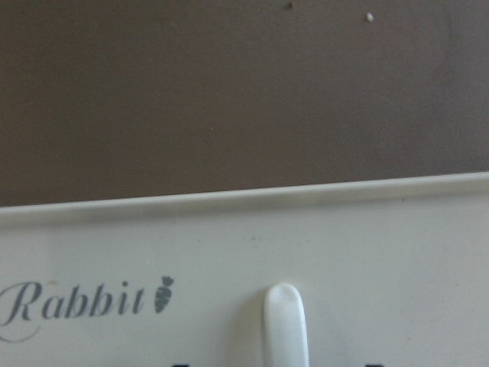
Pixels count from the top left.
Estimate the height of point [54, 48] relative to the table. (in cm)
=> Point [54, 48] is 0.0 centimeters above the table.
